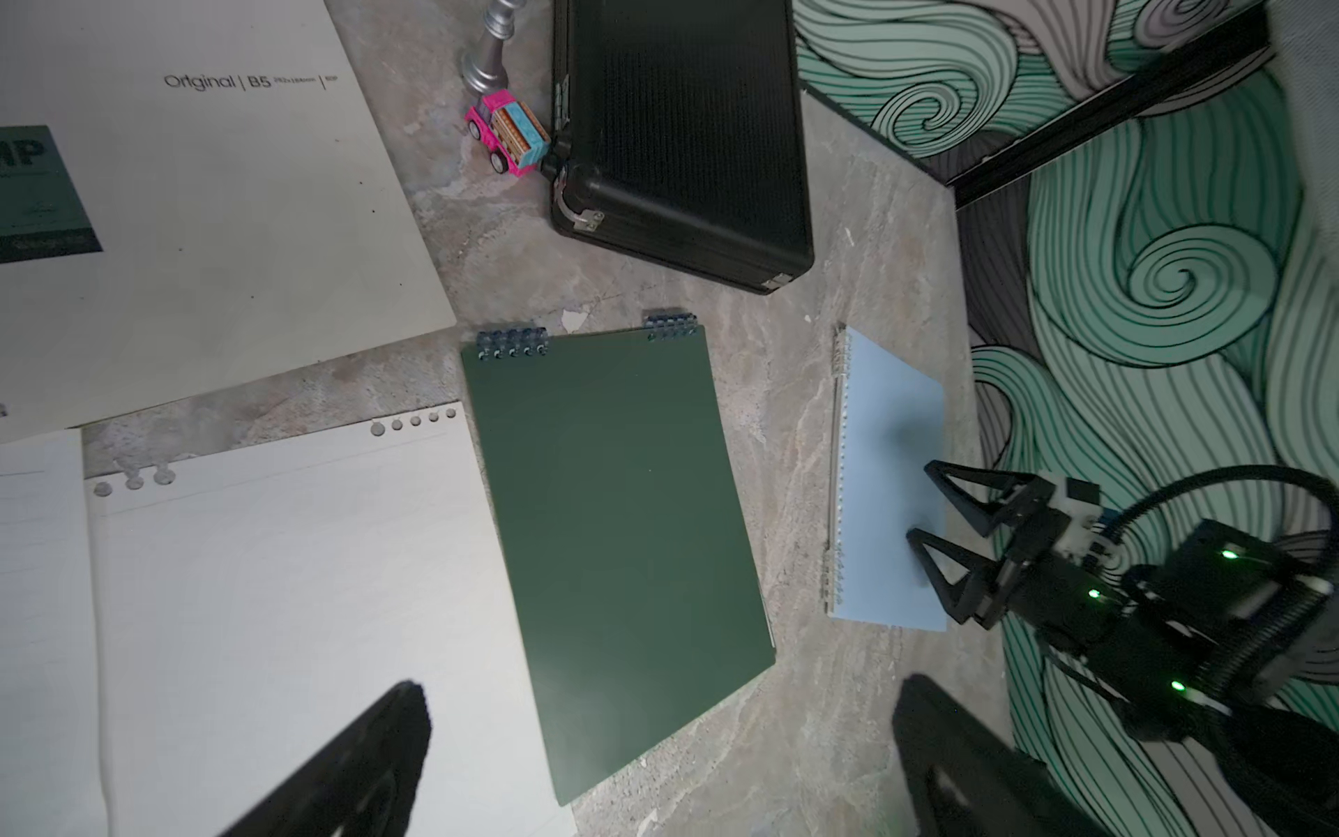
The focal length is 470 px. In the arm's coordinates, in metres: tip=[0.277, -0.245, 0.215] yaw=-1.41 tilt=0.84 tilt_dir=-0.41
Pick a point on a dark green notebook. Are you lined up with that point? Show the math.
Dark green notebook: at (597, 416)
Where the gripper would land if it went straight down: (473, 590)
Error right in the picture: about 0.073 m
Error up in the picture: about 0.104 m
Picture right, in the arm's axes = (cos(yaw), sin(yaw)) = (cos(-1.41), sin(-1.41)) = (0.160, -0.987)
Picture up, in the arm's axes = (-sin(yaw), cos(yaw)) = (0.987, 0.160)
Move = error right * picture right + error up * picture up = 0.073 * (0.160, -0.987) + 0.104 * (0.987, 0.160) = (0.114, -0.055) m
Goal = tip + move = (0.277, -0.245) + (0.114, -0.055) = (0.391, -0.300) m
Distance to move = sqrt(0.114^2 + (-0.055)^2) = 0.127 m
Lined up (within 0.02 m)? 0.127 >= 0.02, so no
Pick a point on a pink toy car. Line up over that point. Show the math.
Pink toy car: at (504, 126)
Where the gripper would land if it went straight down: (473, 590)
Error right in the picture: about -0.008 m (measured parallel to the ground, though from here the point appears right of the landing spot)
Error up in the picture: about 0.262 m
Picture right, in the arm's axes = (cos(yaw), sin(yaw)) = (cos(-1.41), sin(-1.41)) = (0.160, -0.987)
Picture up, in the arm's axes = (-sin(yaw), cos(yaw)) = (0.987, 0.160)
Move = error right * picture right + error up * picture up = -0.008 * (0.160, -0.987) + 0.262 * (0.987, 0.160) = (0.257, 0.050) m
Goal = tip + move = (0.277, -0.245) + (0.257, 0.050) = (0.534, -0.195) m
Distance to move = sqrt(0.257^2 + 0.050^2) = 0.262 m
Lined up before moving (within 0.02 m)? 0.262 >= 0.02, so no
